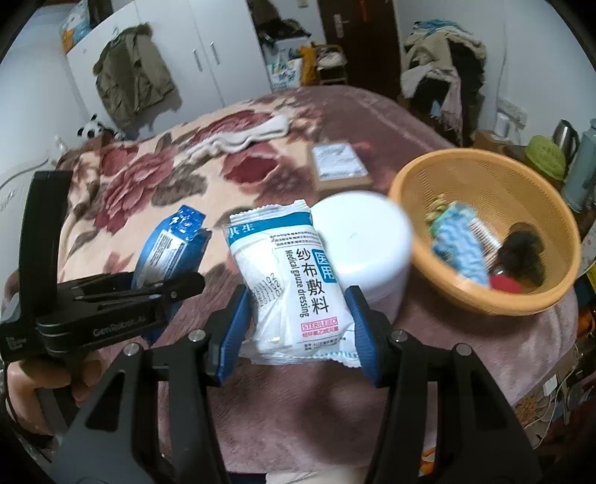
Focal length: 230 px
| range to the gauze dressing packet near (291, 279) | 108 mm |
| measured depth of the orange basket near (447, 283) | 157 mm |
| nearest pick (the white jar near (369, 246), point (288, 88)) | The white jar near (369, 246) |
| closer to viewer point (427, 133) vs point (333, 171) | Point (333, 171) |
